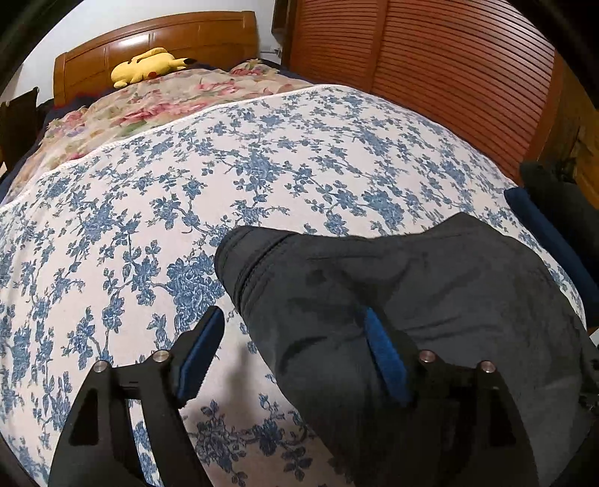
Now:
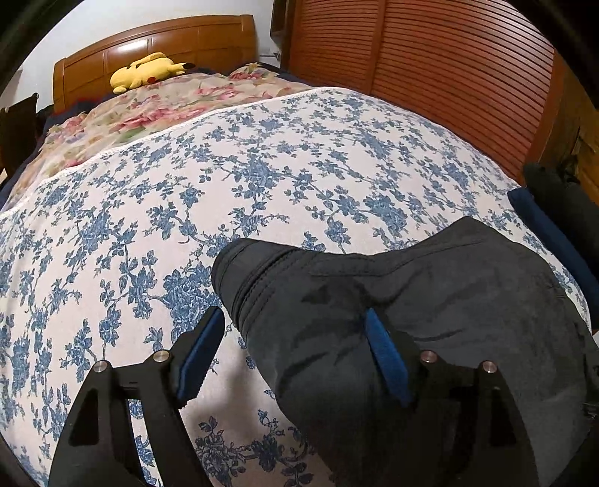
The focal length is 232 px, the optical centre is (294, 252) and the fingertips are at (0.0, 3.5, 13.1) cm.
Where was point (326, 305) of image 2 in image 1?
[324, 290]
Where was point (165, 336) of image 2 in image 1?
[168, 323]
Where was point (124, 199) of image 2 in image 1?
[127, 191]
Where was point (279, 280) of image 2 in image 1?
[278, 265]
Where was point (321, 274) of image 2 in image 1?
[318, 258]
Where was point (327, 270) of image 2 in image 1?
[324, 254]
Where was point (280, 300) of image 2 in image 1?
[278, 285]
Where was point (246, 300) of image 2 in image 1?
[246, 285]
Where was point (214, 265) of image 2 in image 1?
[216, 253]
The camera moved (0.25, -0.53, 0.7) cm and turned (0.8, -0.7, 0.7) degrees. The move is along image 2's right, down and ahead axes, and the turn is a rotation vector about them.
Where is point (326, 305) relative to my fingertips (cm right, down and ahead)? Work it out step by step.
Same point in image 1: (324, 290)
Lens distortion: small
Without the rotation = (324, 290) rotated by (-0.8, 0.7, -0.7) degrees = (327, 293)
Parallax in y = 293 - 305 = -12 px
Pixels from centre = 293 - 252 = 41 px
Depth = (focal length * move down - pixels from centre * move ahead) / parallax = (232 * (-0.53) - 41 * 0.7) / (-12) = (-122.96 - 28.7) / (-12) = -151.66 / (-12) = 12.6 cm
Right of the camera = (x - centre x) * depth / focal length = (326 - 294) * 12.6 / 232 = 1.7 cm
Down from the camera = (y - centre y) * depth / focal length = (305 - 252) * 12.6 / 232 = 2.9 cm
Offset = (right, down, depth) - fingertips = (1.7, 2.9, 12.6) - (0.0, 3.5, 13.1) = (1.7, -0.6, -0.5) cm
Between the fingers? yes
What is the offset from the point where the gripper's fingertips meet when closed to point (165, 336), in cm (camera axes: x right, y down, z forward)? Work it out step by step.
Same point in image 1: (168, 323)
Lens distortion: too large to triangulate
Depth ≈ 13.6 cm
Right of the camera ≈ -9.0 cm
Down from the camera ≈ 5.9 cm
Offset = (right, down, depth) - fingertips = (-9.0, 5.9, 13.6) - (0.0, 3.5, 13.1) = (-9.0, 2.4, 0.5) cm
Between the fingers? no
